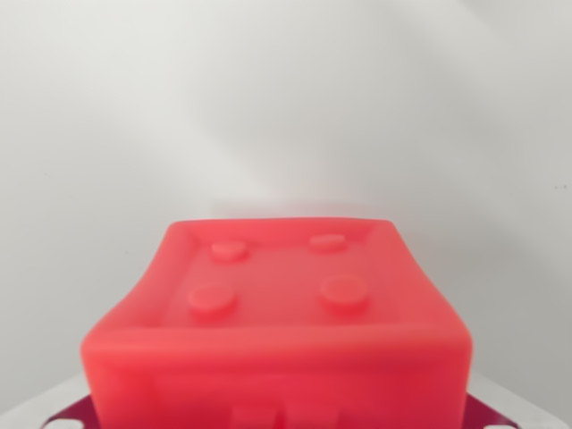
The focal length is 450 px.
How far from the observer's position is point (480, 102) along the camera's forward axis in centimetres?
12.9

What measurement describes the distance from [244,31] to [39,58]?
5.7 cm

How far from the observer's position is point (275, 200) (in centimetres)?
13.7

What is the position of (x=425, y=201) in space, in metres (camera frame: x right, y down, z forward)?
(0.040, -0.004, 0.138)

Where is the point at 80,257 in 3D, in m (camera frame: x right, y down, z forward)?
(-0.066, 0.013, 0.142)

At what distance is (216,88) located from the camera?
0.420 feet

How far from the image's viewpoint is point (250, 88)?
12.8cm

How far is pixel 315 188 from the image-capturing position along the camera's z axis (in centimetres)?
13.6

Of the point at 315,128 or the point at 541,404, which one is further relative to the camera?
the point at 541,404

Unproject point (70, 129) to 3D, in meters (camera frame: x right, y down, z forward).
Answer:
(-0.064, -0.025, 0.131)

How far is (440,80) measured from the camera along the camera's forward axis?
12.8 centimetres

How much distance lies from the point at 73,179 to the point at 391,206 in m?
0.095

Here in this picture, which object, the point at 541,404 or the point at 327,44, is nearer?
the point at 327,44

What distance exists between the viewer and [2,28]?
0.405 ft

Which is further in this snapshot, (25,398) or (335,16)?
(25,398)

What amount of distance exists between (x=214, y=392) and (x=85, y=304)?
9.7 centimetres

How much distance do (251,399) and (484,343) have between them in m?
0.109

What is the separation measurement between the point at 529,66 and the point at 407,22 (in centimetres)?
3.6

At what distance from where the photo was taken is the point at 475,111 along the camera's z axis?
13.0 cm

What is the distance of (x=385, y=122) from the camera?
131 millimetres

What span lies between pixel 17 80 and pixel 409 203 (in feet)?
0.387
